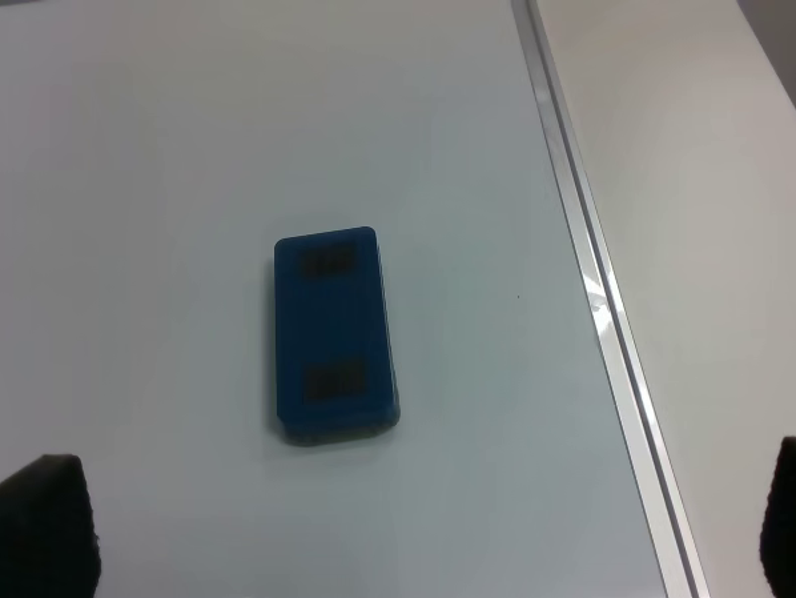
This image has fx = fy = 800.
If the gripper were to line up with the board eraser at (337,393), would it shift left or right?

left

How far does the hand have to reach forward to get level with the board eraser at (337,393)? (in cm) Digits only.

23.8

